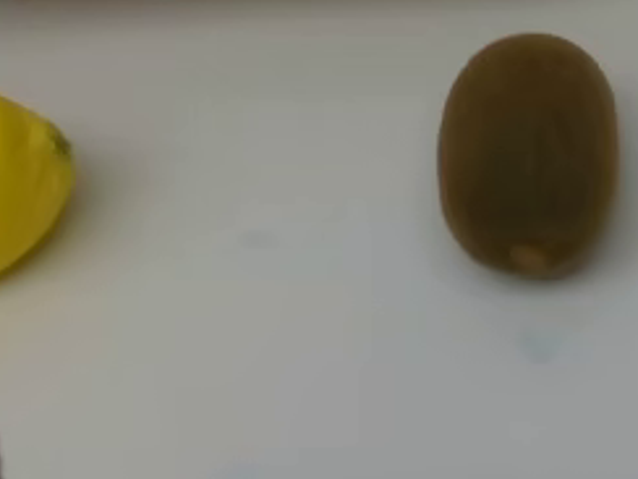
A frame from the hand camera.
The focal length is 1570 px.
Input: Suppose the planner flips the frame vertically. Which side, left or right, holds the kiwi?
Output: right
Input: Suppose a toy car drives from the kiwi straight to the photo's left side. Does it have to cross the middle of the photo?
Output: yes
